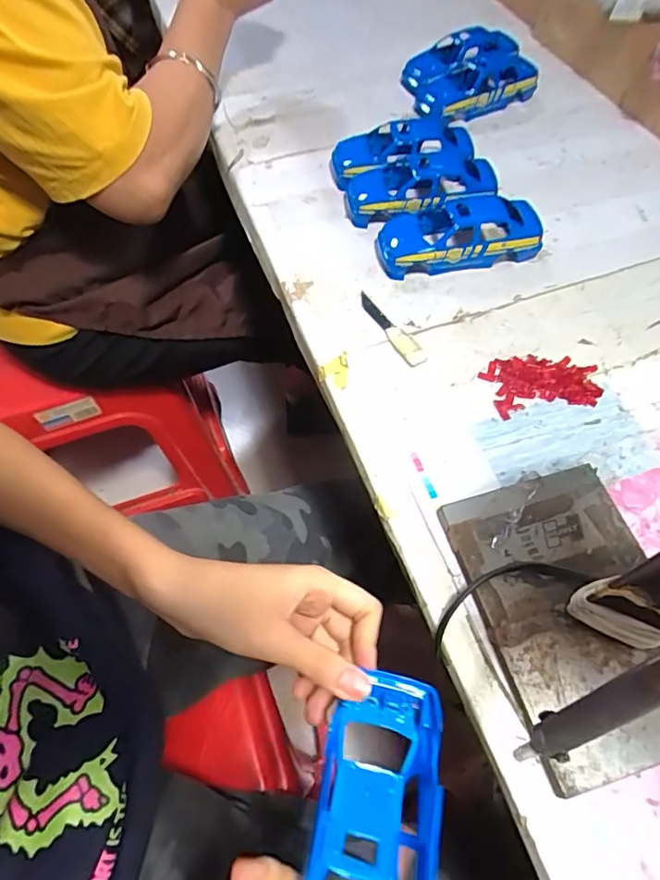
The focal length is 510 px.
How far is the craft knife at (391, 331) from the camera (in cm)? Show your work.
Edge pixels: (360, 293), (423, 363)
True size parallel to the image plane ≈ 7.0 cm
Apparent size = √((423 - 360)² + (363 - 293)²) = 94 px
Distance from the camera = focal length · true size / apparent size = 510 · 7.0 / 94 = 38.0 cm
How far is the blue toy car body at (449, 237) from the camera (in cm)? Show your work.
Edge pixels: (375, 247), (541, 223)
True size parallel to the image plane ≈ 13.6 cm
Apparent size = √((541 - 375)² + (247 - 223)²) = 168 px
Distance from the camera = focal length · true size / apparent size = 510 · 13.6 / 168 = 41.3 cm
